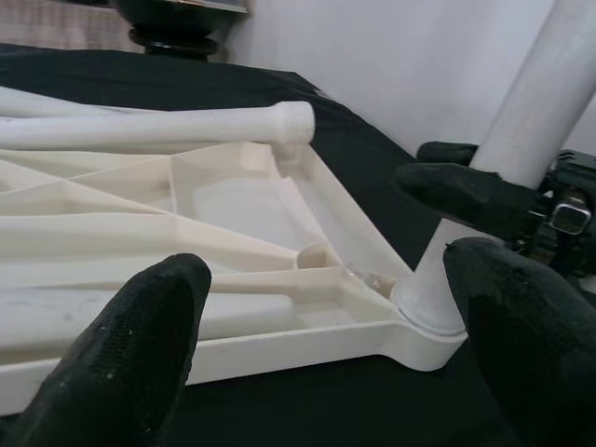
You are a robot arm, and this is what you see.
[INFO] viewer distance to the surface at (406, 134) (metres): 0.659
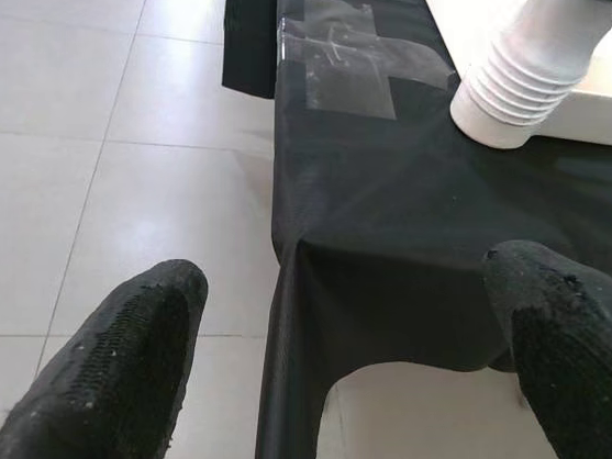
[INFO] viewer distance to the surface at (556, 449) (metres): 0.072
